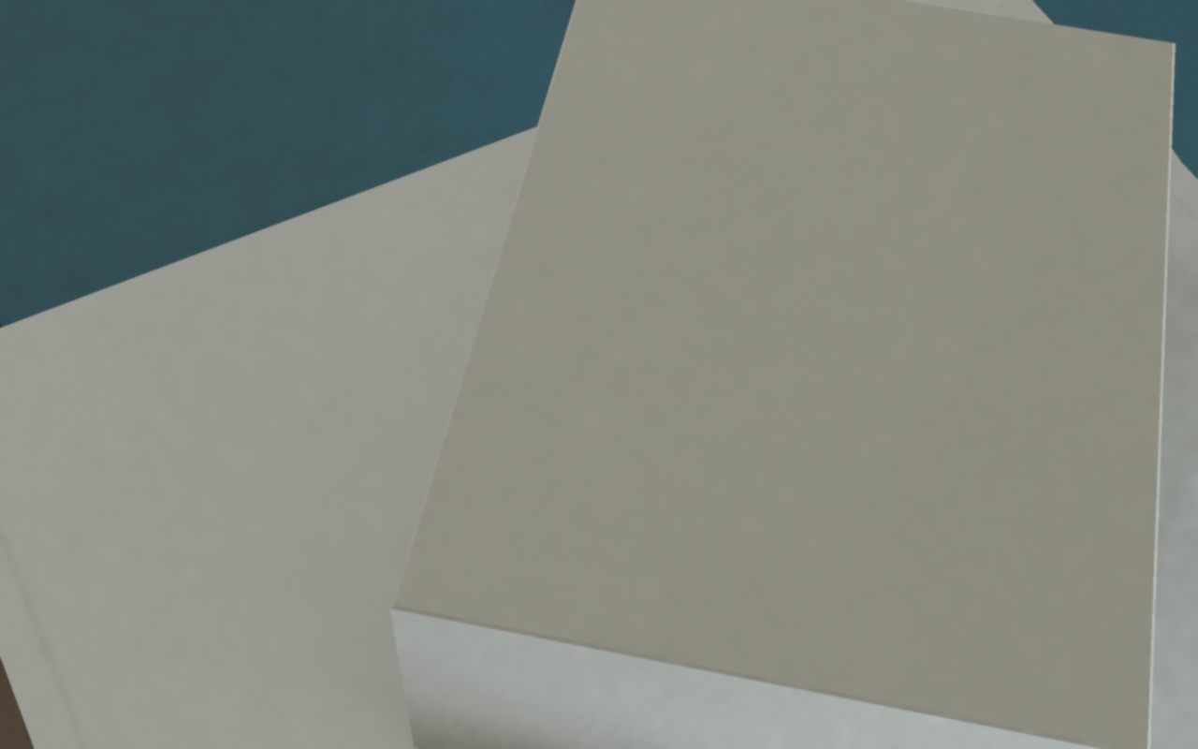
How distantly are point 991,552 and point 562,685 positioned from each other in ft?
0.342

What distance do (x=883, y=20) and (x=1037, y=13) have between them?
0.139 m

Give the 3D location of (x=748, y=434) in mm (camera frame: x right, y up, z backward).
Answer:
(36, -15, -432)

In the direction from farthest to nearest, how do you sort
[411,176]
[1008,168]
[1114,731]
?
[411,176], [1008,168], [1114,731]

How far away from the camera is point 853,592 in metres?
0.409

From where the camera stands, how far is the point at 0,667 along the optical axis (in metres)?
1.169

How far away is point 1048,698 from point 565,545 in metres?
0.113

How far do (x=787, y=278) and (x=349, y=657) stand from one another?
0.510 ft

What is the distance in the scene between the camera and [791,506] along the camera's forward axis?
421 mm

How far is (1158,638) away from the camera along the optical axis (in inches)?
19.38

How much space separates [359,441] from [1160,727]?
0.236 m

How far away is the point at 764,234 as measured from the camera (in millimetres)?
467

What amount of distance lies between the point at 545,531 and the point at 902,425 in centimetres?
9.1

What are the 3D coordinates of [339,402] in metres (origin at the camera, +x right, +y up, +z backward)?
(-0.077, -0.008, -0.531)

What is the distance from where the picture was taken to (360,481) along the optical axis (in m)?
0.516

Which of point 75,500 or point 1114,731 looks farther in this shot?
point 75,500

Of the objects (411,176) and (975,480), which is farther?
(411,176)

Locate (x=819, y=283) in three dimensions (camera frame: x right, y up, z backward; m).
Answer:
(0.056, 0.023, -0.458)

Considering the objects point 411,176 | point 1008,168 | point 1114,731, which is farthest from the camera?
point 411,176

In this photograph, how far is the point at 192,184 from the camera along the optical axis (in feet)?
7.880

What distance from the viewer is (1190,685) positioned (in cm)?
48.4

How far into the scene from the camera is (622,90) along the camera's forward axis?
19.49 inches
